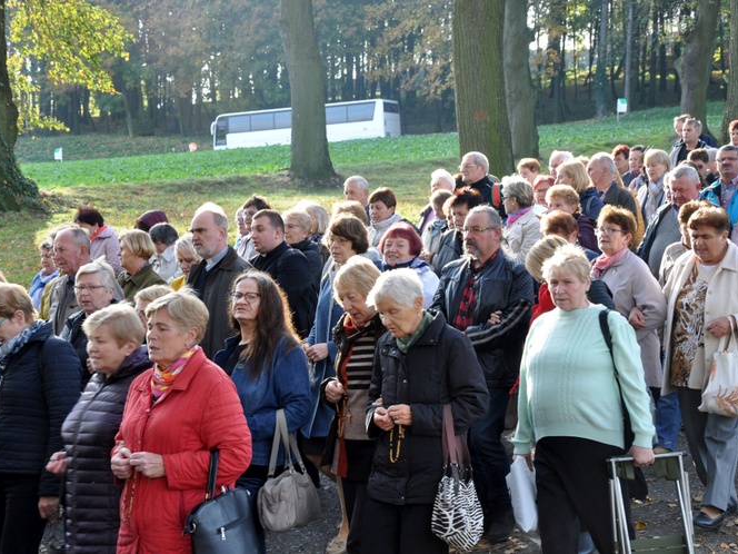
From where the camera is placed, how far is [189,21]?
67.0 meters

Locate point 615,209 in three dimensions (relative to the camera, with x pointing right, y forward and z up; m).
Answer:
(1.74, 6.83, 0.48)

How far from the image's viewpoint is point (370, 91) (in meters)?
76.1

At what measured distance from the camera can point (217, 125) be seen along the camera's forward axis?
61.5 m

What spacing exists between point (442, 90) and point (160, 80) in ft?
80.2

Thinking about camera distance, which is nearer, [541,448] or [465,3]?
[541,448]

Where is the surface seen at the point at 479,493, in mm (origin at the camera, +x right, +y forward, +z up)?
(735, 6401, -1437)

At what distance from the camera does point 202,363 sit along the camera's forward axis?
186 inches

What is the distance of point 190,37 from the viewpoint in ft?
220

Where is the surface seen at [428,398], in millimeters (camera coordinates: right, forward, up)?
(307, 4971, -629)

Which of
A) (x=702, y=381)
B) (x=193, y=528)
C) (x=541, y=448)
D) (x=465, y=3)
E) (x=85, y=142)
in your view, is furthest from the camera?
(x=85, y=142)

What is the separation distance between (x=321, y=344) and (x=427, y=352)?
1.56 metres

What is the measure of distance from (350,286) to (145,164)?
31.9m

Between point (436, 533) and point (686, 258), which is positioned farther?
point (686, 258)

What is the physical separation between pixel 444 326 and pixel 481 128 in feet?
34.0

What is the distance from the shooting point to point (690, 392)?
6703 mm

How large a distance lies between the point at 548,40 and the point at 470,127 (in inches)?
1964

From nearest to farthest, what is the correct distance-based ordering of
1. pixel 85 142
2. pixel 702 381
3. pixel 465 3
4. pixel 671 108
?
pixel 702 381 → pixel 465 3 → pixel 671 108 → pixel 85 142

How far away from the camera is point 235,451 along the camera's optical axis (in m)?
4.56

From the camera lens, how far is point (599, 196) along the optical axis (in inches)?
378

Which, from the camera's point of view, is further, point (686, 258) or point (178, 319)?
point (686, 258)

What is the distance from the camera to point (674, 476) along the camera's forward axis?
4940 mm

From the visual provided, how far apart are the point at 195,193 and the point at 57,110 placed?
59733 mm
